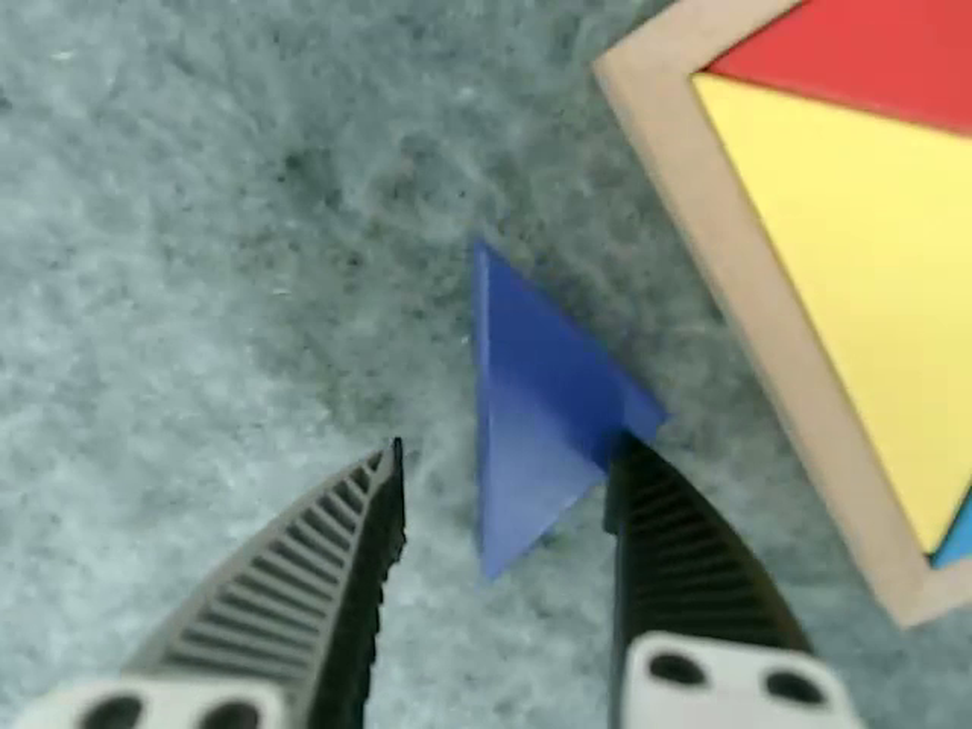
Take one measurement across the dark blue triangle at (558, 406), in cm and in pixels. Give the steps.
Actual size ≈ 3.3 cm
Endpoints: (477, 408), (659, 404)
Apparent size = √((659 - 477)² + (408 - 404)²) = 182 px
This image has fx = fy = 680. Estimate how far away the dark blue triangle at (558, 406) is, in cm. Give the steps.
Depth = focal length × actual size / apparent size = 680 × 3.3 / 182 = 12.3 cm
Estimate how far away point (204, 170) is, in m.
0.115
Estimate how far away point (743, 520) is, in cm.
13.4
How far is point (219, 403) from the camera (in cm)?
12.8
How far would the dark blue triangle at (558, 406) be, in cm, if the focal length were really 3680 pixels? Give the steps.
Depth = focal length × actual size / apparent size = 3680 × 3.3 / 182 = 66.7 cm
